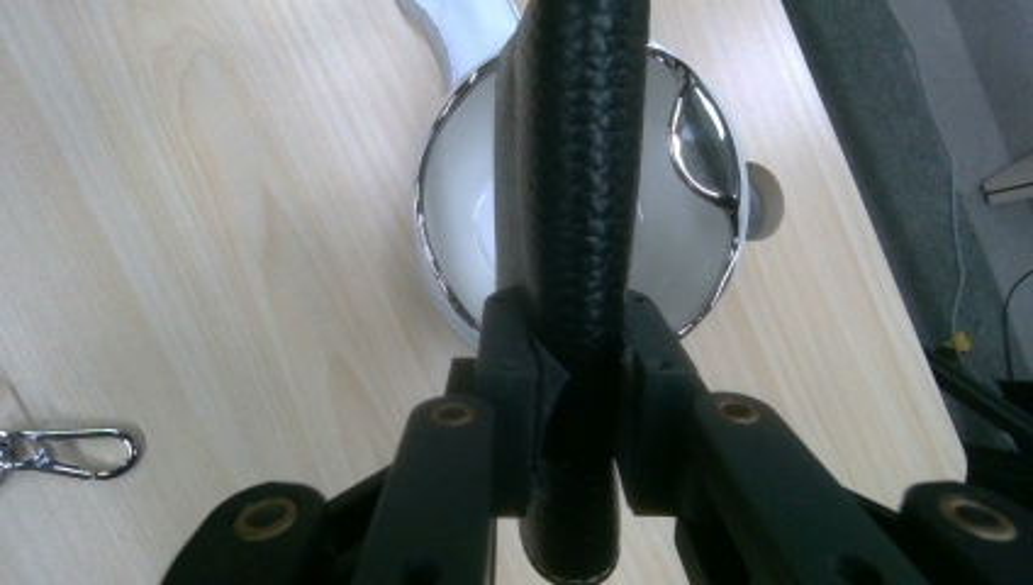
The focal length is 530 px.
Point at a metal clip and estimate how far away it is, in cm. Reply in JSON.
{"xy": [28, 452], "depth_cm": 21.7}
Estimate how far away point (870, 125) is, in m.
1.268
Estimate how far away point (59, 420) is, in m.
0.224
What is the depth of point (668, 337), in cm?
8.7
